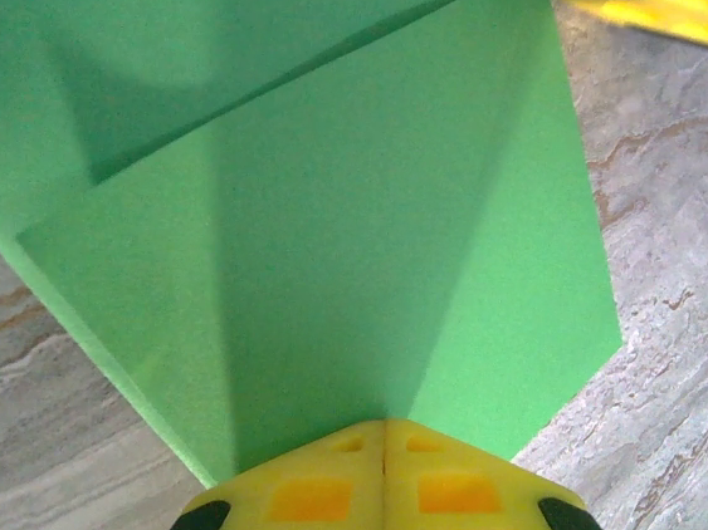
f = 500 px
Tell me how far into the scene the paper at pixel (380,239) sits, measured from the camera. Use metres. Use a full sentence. The paper at pixel (380,239) has a depth from the camera of 0.08 metres.
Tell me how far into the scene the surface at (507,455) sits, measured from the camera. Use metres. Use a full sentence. The surface at (507,455) has a depth from the camera of 0.11 metres.
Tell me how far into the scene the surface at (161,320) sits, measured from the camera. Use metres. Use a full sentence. The surface at (161,320) has a depth from the camera of 0.06 metres.
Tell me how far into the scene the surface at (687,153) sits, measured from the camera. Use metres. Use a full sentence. The surface at (687,153) has a depth from the camera of 0.13 metres.
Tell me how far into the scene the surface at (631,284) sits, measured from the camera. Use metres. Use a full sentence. The surface at (631,284) has a depth from the camera of 0.13 metres.
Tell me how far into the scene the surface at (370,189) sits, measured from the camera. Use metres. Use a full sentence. The surface at (370,189) has a depth from the camera of 0.08 metres.
